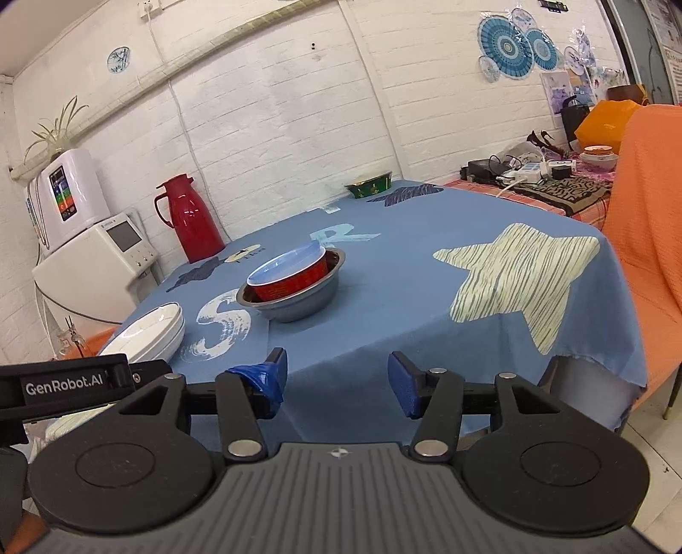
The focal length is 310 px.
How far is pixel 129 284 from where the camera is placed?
0.848 metres

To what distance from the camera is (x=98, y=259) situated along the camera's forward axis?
79.1cm

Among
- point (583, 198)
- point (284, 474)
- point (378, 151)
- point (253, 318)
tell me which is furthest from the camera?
point (378, 151)

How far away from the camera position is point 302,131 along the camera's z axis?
3.303ft

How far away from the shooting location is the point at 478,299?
0.946ft

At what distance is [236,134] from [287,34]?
16.39 inches

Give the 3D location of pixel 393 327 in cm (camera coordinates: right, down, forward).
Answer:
(4.9, 4.7, 29.7)

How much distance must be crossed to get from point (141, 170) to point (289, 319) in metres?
0.981

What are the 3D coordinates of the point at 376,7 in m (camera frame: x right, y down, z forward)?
(0.132, -1.013, 0.867)

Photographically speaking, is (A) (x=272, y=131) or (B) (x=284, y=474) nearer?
(B) (x=284, y=474)

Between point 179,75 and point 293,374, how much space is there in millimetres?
1120

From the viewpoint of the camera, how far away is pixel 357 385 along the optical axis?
288 millimetres

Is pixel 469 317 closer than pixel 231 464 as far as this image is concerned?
No

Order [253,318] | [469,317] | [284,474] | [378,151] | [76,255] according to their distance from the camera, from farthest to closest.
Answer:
[378,151]
[76,255]
[253,318]
[469,317]
[284,474]

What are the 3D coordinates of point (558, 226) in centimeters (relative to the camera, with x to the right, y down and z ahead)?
(29.4, -6.9, 35.4)

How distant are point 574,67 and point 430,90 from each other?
94.2cm

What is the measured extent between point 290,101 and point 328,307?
882 millimetres

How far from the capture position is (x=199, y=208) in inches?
37.52

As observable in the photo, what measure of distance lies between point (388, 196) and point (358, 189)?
0.133 metres

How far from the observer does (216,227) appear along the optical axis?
1.063 metres

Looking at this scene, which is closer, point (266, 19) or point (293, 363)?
point (293, 363)

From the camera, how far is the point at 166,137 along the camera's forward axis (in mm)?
925

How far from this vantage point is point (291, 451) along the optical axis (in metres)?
0.055
